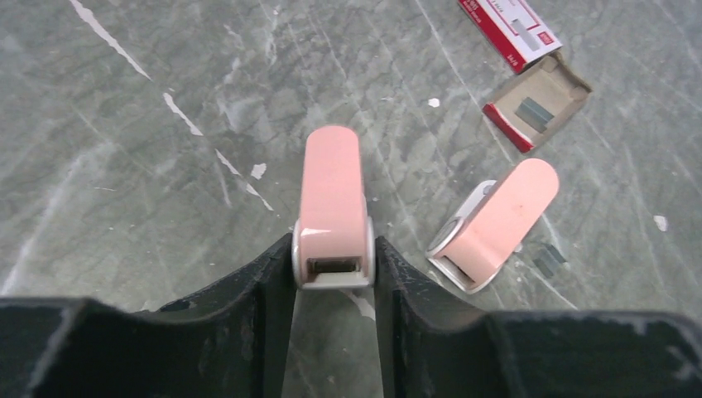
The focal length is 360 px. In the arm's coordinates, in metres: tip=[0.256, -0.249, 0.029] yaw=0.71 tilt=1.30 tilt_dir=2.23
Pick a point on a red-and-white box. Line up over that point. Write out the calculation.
Red-and-white box: at (505, 18)
Where the gripper would land: (335, 243)
Offset right in the picture ~ 0.110 m
Offset up in the picture ~ 0.164 m
Picture right, in the arm's axes = (cos(yaw), sin(yaw)) = (cos(0.71), sin(0.71)) = (0.758, 0.652)
Picture up, in the arm's axes = (-sin(yaw), cos(yaw)) = (-0.652, 0.758)
Move = offset right * picture right + offset up * picture up = 0.110 * (0.758, 0.652) + 0.164 * (-0.652, 0.758) = (-0.024, 0.196) m
Target = tip + move = (0.256, -0.249) + (-0.024, 0.196) = (0.232, -0.053) m
Length of the move = sqrt((-0.024)**2 + 0.196**2) = 0.197 m
Already lined up (within 0.02 m)? 0.197 >= 0.02, so no
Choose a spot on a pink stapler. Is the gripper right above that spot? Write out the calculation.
Pink stapler: at (332, 232)
Where the gripper would land: (335, 243)
Offset right in the picture ~ -0.007 m
Offset up in the picture ~ -0.007 m (as if seen from straight overhead; perspective puts the point's pixel above the landing spot)
Picture right, in the arm's axes = (cos(yaw), sin(yaw)) = (cos(0.71), sin(0.71)) = (0.758, 0.652)
Picture up, in the arm's axes = (-sin(yaw), cos(yaw)) = (-0.652, 0.758)
Move = offset right * picture right + offset up * picture up = -0.007 * (0.758, 0.652) + (-0.007) * (-0.652, 0.758) = (-0.001, -0.010) m
Target = tip + move = (0.256, -0.249) + (-0.001, -0.010) = (0.255, -0.259) m
Length of the move = sqrt((-0.001)**2 + (-0.010)**2) = 0.010 m
Lined up (within 0.02 m)? 0.010 < 0.02, so yes
